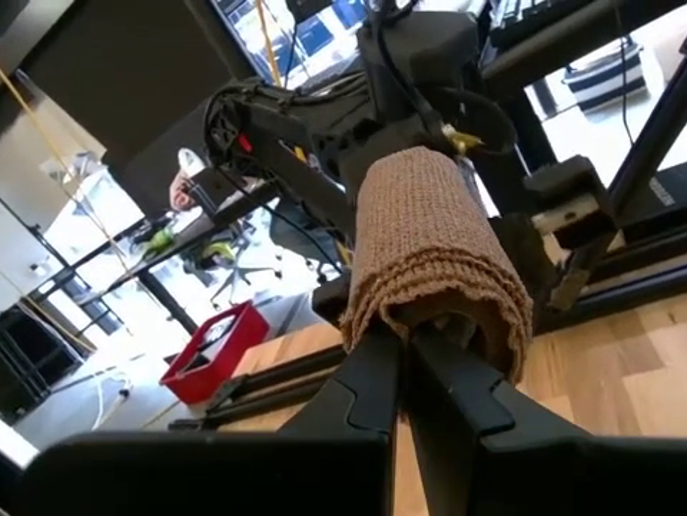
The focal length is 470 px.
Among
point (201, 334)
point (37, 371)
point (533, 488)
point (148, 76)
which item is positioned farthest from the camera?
point (37, 371)

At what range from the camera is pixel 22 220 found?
4000 mm

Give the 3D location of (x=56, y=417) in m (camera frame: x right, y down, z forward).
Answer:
(-2.296, 1.278, 3.680)

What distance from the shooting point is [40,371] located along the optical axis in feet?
13.004

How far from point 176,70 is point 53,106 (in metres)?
1.112

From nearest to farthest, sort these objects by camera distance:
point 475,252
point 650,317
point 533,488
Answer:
1. point 533,488
2. point 475,252
3. point 650,317

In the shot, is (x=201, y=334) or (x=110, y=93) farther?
(x=110, y=93)

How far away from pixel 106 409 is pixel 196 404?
3.878 feet

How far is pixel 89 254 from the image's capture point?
13.009ft

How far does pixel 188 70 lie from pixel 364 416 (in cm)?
354.5

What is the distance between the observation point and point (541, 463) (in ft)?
0.132

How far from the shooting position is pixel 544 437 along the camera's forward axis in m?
0.055

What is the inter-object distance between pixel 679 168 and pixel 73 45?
12.535ft

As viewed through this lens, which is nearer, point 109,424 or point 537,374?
point 537,374

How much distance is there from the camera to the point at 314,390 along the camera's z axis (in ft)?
1.970

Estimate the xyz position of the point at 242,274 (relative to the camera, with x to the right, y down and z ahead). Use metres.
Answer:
(-0.761, 0.125, 3.512)

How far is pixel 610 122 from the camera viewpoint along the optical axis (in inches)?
92.06

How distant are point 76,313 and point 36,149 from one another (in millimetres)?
1449

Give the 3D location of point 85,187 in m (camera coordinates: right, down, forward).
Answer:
(-2.113, -0.580, 3.791)

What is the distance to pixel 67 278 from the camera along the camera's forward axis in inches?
160.92

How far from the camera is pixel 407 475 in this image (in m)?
0.420

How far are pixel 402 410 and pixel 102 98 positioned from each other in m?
3.942

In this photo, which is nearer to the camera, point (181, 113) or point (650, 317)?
point (650, 317)
